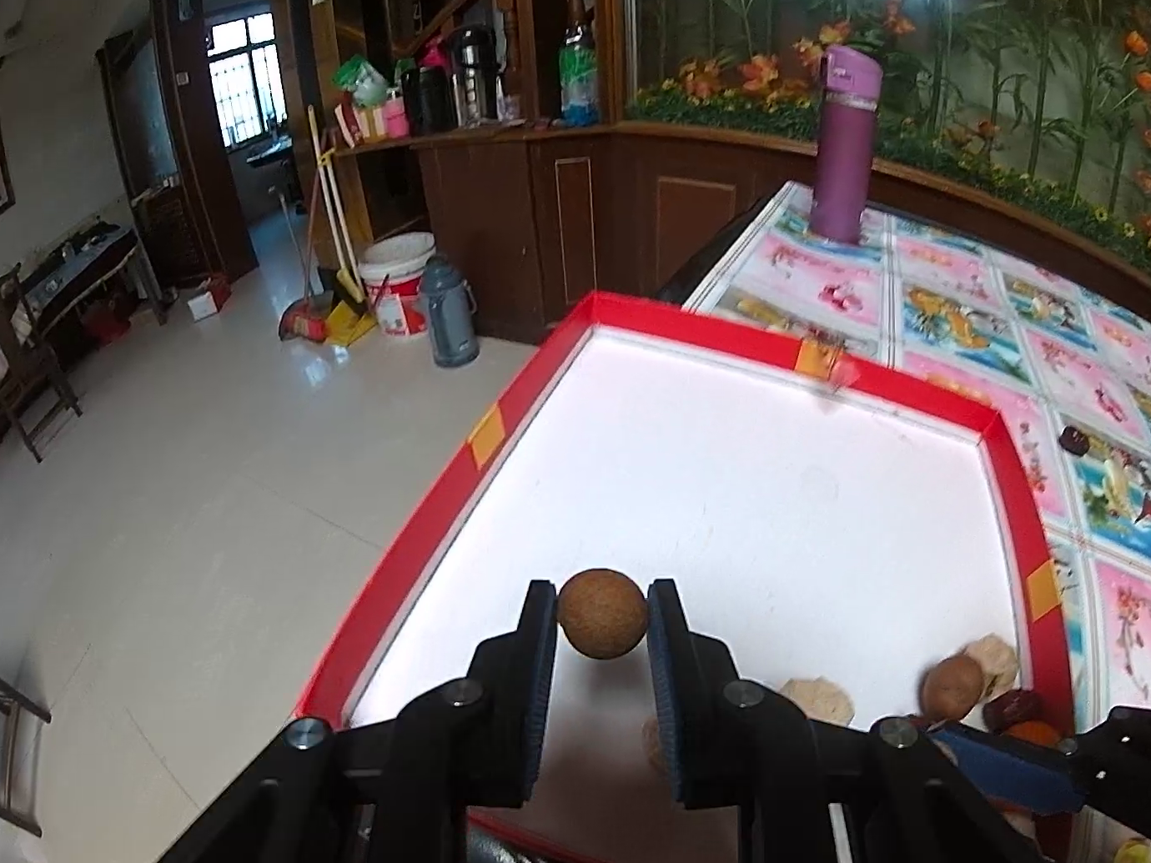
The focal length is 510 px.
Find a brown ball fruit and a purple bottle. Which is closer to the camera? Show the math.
Brown ball fruit: pixel (600, 605), depth ~ 10.7 cm
Purple bottle: pixel (851, 78), depth ~ 34.8 cm
Comparison: 10.7 < 34.8
Closer: brown ball fruit
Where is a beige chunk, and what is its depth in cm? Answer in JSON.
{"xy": [822, 699], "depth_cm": 12.9}
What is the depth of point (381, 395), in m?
1.54
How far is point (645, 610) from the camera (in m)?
0.11
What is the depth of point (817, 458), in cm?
23.7
